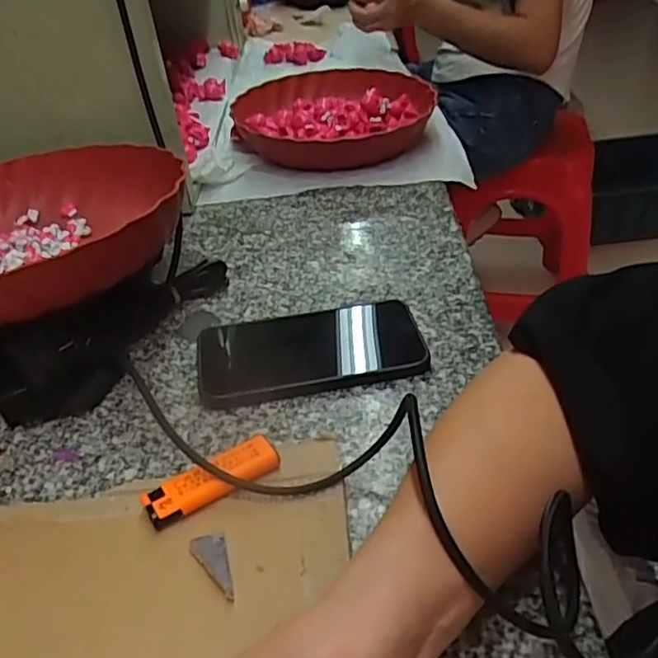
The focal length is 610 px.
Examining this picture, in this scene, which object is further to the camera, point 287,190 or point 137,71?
point 287,190

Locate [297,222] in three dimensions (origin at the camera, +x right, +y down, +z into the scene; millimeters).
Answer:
(-33, -110, 624)

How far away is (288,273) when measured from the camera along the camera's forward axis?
55.0cm

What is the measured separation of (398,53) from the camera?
3.984 feet

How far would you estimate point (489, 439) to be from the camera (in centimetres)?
30.0

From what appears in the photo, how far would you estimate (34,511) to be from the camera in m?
0.360

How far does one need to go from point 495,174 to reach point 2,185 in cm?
97.5

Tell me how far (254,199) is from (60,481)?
15.12 inches

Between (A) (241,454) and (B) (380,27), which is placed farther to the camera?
(B) (380,27)

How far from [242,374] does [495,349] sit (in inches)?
7.72

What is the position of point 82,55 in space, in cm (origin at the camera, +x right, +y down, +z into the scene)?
(-21.7, -24.0, 53.4)

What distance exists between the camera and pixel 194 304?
1.712ft

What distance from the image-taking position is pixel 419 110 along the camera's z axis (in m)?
0.793

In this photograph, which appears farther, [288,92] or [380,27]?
[380,27]

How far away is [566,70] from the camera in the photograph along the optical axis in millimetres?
1210

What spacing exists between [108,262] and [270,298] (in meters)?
0.161

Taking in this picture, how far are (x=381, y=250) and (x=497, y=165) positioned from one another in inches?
30.07

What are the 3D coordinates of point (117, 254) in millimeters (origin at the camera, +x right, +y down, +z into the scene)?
(-138, -49, 396)

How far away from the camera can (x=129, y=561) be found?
0.327m

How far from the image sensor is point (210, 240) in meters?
0.609

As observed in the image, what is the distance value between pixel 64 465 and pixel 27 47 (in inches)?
15.33

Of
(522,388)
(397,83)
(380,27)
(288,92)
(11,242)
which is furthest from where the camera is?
(380,27)

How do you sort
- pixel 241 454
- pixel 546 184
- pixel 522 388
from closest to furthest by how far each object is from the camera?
pixel 522 388, pixel 241 454, pixel 546 184
